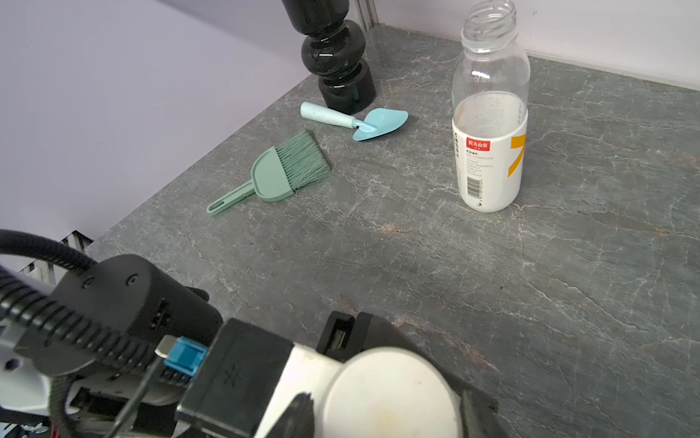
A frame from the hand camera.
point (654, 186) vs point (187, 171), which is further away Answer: point (187, 171)
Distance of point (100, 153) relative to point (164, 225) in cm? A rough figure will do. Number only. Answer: 16
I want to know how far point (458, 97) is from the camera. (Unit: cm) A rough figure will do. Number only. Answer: 26
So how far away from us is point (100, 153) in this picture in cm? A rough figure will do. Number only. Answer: 57
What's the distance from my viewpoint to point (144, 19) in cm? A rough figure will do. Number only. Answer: 54
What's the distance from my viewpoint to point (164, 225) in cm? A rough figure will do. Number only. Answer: 54
